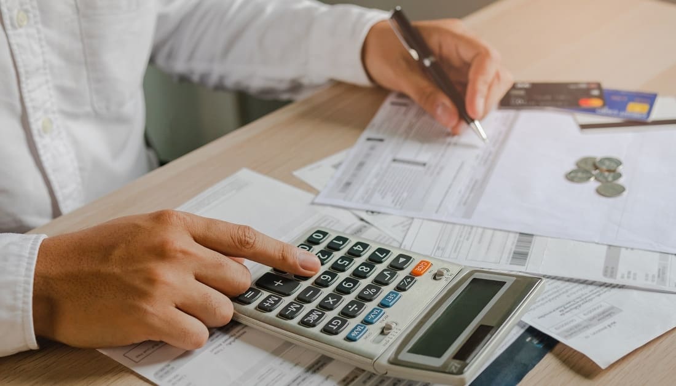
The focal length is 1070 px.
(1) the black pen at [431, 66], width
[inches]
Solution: About 0.5 in.
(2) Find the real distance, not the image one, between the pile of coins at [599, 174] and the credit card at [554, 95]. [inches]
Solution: About 4.8 in.
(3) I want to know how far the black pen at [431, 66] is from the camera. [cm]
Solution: About 85.7 cm.
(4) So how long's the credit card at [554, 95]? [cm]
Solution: About 8.3 cm.
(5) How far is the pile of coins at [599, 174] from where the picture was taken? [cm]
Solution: About 77.0 cm.
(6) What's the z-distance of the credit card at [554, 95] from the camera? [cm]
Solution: About 87.2 cm.
